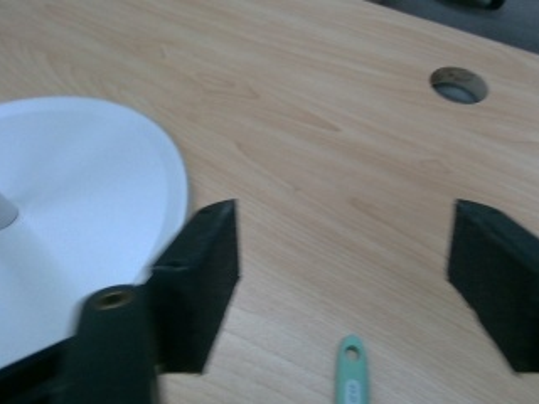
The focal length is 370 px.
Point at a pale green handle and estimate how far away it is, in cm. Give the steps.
Location: (349, 376)
Endpoints: (336, 369), (368, 369)
Span in pixels = 368 - 336 = 32 px
Actual span ~ 1.5 cm
Depth = focal length * actual span / span in pixels = 370 * 1.5 / 32 = 17.3 cm
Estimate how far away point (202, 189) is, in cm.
23.7
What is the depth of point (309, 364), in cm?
18.0
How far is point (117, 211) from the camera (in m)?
0.21
